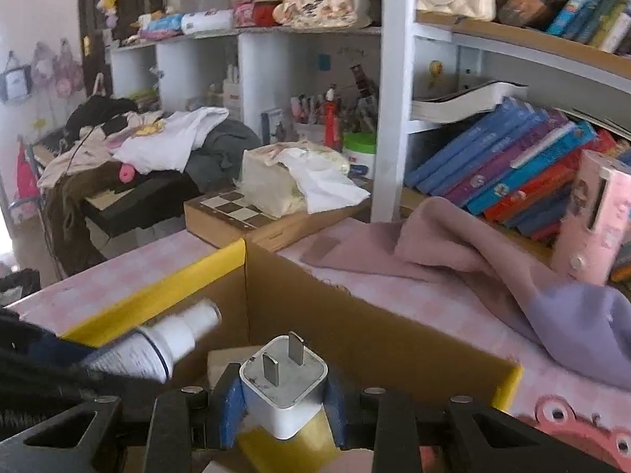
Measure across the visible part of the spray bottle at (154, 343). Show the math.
Real span: about 2.8 cm
Edges: (145, 326), (172, 374)
Apparent span = sqrt((172 - 145)^2 + (374 - 326)^2) = 55 px
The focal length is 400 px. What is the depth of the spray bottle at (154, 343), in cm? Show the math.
Distance from the camera = focal length * real span / apparent span = 400 * 2.8 / 55 = 20.4 cm
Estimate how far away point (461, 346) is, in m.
0.22
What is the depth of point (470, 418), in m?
0.08
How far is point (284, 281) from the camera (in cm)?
30.7
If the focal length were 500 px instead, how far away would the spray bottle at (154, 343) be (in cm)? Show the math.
Distance from the camera = focal length * real span / apparent span = 500 * 2.8 / 55 = 25.5 cm
